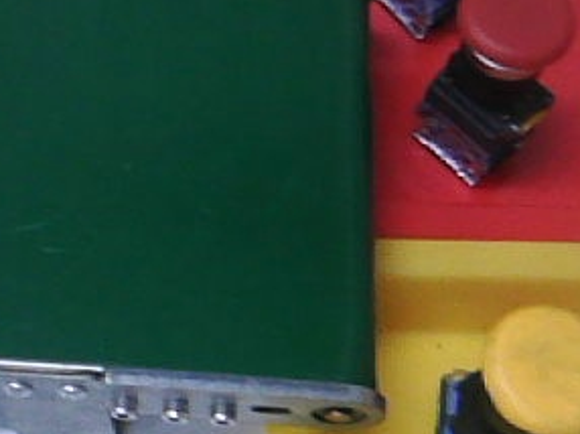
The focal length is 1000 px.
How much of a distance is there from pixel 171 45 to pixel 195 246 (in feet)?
0.24

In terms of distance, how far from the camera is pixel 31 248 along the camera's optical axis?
0.29m

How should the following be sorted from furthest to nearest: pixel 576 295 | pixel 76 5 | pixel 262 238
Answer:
pixel 576 295, pixel 76 5, pixel 262 238

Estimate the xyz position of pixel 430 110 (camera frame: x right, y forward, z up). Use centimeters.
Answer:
(5.2, 38.2, 3.9)

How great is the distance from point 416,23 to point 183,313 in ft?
0.62

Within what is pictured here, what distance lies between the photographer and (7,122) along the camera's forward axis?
30.8 cm

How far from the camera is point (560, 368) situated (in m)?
0.28

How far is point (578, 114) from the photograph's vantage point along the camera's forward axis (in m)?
0.42

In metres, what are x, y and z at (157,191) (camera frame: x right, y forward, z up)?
(-0.040, 0.302, 0.008)

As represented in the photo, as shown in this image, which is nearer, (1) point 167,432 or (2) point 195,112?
(2) point 195,112

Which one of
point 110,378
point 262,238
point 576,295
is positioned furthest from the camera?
point 576,295

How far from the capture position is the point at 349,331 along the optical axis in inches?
11.30

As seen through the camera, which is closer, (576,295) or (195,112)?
(195,112)

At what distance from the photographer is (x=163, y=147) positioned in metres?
0.31

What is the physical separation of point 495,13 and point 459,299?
9.6cm

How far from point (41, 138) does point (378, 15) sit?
0.18 meters

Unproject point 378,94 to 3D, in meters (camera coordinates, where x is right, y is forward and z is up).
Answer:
(0.035, 0.411, 0.049)

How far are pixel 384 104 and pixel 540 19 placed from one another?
0.09 meters

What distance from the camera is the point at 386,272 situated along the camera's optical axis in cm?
34.2

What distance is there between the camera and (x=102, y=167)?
0.999 feet

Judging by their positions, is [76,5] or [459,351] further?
[459,351]

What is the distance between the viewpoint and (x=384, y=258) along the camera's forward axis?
34.4 centimetres

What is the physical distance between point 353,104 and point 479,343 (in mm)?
102
